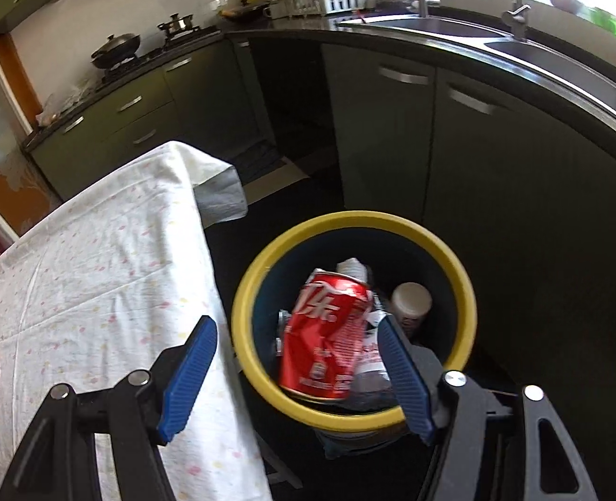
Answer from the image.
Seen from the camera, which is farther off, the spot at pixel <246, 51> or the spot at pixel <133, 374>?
The spot at pixel <246, 51>.
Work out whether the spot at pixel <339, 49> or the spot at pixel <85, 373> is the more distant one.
The spot at pixel <339, 49>.
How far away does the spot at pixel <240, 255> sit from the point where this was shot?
About 46 inches.
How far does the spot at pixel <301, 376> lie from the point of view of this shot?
About 9 inches.
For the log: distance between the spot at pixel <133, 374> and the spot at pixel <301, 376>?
About 7 inches.
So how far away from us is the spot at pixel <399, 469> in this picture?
About 23 inches.
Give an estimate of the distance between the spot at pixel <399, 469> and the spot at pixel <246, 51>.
About 67 inches.
